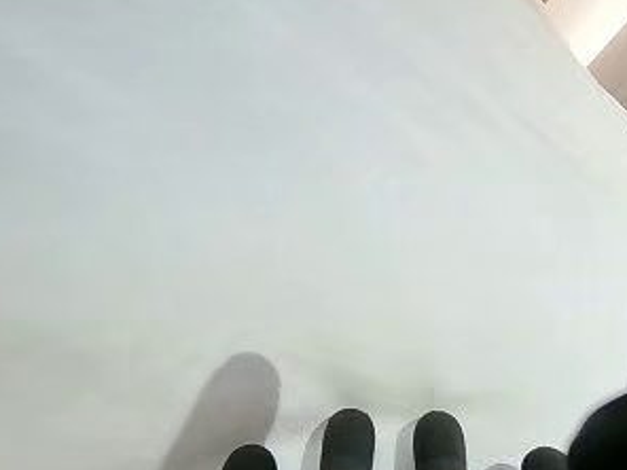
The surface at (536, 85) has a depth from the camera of 375 mm.
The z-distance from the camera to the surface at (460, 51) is 342 mm.
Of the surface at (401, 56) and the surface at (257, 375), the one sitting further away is the surface at (401, 56).
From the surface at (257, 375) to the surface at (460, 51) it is 251 mm.
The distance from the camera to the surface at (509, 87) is 342 mm.
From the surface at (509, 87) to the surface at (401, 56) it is 77 mm.
